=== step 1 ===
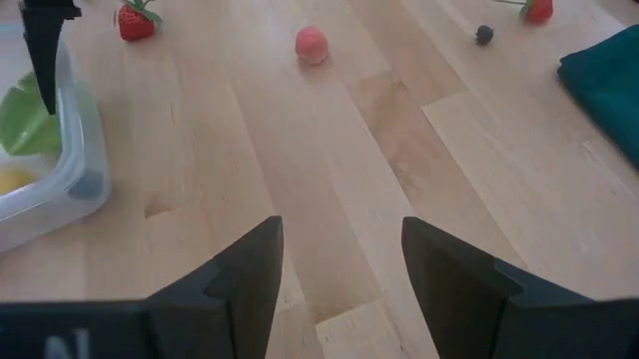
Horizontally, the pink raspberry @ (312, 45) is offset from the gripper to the left.
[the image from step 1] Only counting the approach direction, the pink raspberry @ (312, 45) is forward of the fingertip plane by 0.212m.
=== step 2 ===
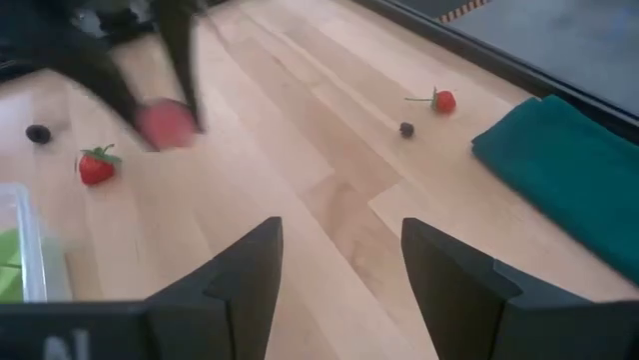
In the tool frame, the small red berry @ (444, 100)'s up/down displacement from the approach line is 0.012m up.
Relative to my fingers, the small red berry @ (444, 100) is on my right.
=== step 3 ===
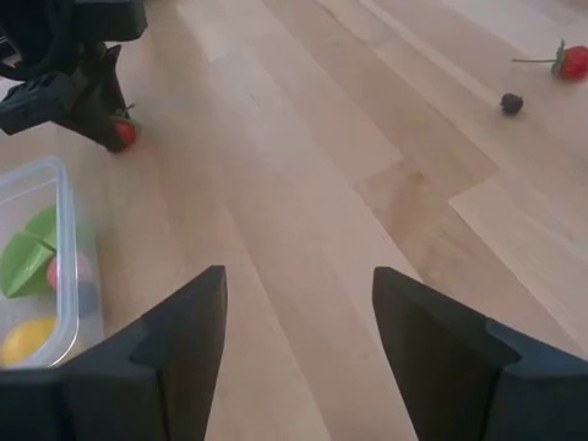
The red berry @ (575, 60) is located 0.325m from the end effector's fingertips.
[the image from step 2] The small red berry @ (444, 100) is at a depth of 0.358m.
